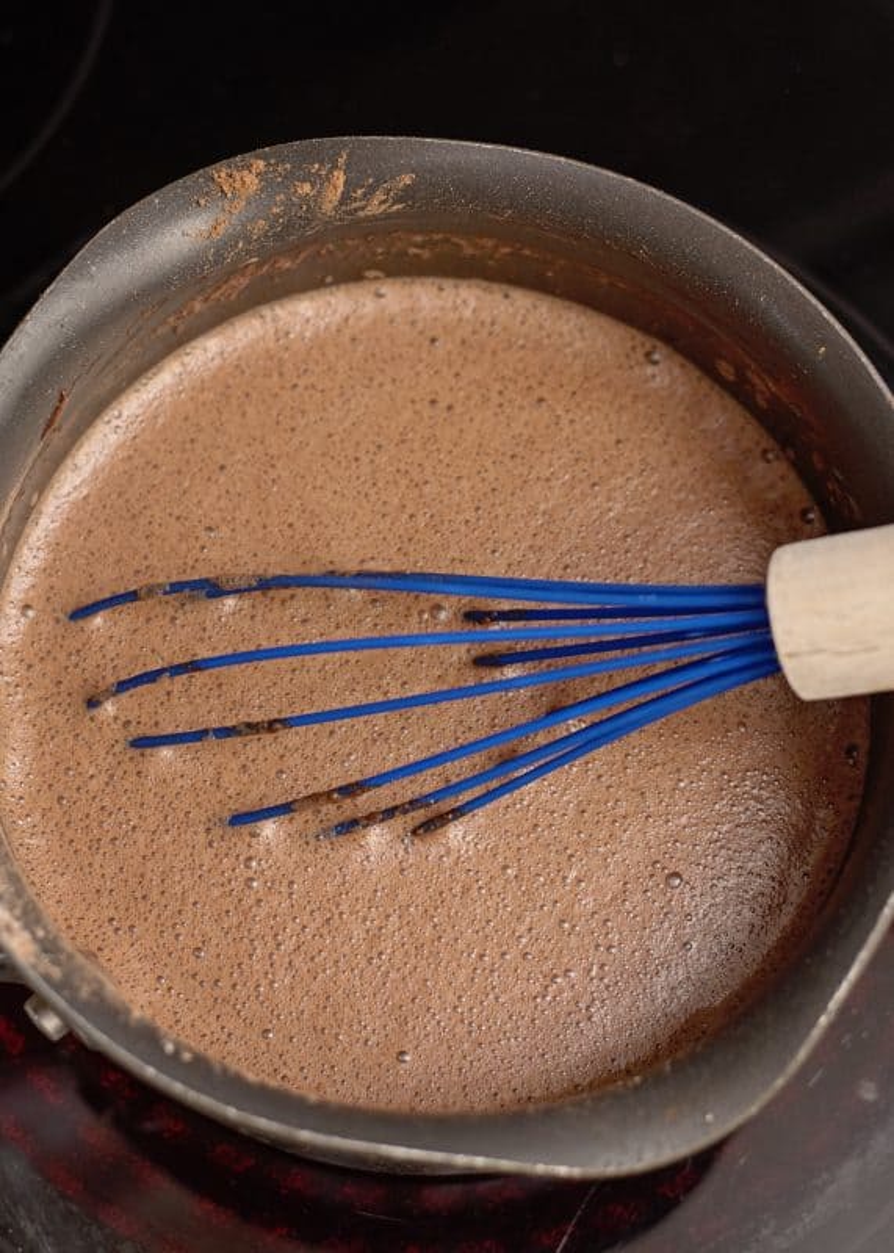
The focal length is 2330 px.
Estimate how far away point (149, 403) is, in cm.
46.3
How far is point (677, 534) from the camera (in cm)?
45.0
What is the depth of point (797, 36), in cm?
51.2
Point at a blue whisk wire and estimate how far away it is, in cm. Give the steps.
Location: (583, 621)
Edge pixels: (88, 702), (771, 652)
Size in the image = √((771 - 88)² + (702 - 652)²) = 685 px
Physical size ≈ 12.5 cm
Distance = focal length × physical size / size in the image = 2330 × 12.5 / 685 = 42.5 cm
